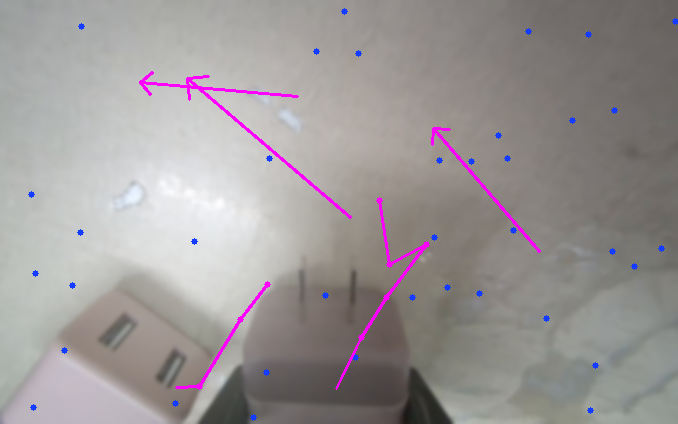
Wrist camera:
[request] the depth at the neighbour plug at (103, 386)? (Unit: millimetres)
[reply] 79
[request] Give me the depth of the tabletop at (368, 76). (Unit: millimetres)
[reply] 79
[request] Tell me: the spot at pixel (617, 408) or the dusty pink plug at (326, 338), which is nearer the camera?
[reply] dusty pink plug at (326, 338)
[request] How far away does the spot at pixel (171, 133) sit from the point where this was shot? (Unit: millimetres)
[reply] 83
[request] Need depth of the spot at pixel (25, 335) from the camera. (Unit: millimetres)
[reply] 105
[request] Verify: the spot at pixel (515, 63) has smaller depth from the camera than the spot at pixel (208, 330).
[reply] Yes
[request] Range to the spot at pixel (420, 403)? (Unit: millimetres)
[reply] 79
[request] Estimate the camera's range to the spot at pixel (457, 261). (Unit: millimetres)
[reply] 96
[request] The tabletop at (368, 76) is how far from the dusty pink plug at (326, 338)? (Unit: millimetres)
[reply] 62
